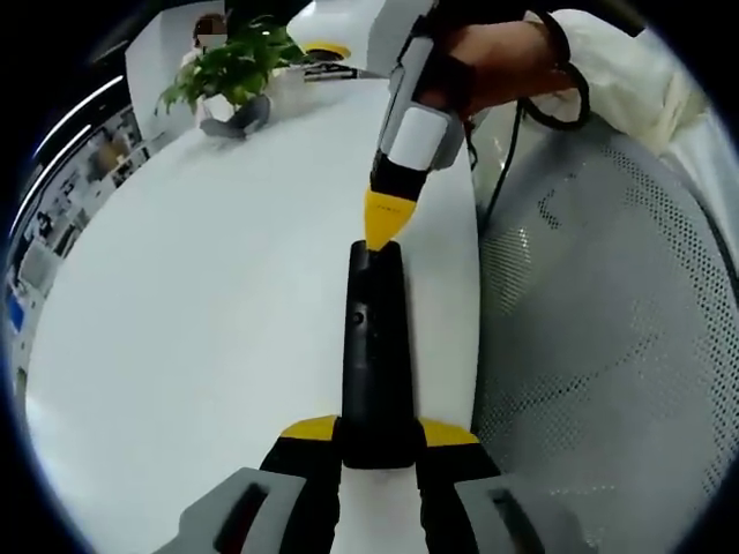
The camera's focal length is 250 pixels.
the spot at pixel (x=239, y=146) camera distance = 0.361 meters.
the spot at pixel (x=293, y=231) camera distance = 0.211 meters.
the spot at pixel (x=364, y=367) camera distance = 0.123 meters.
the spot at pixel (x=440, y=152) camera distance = 0.111 meters.
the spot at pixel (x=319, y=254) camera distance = 0.195 meters.
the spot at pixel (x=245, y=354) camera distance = 0.147 meters.
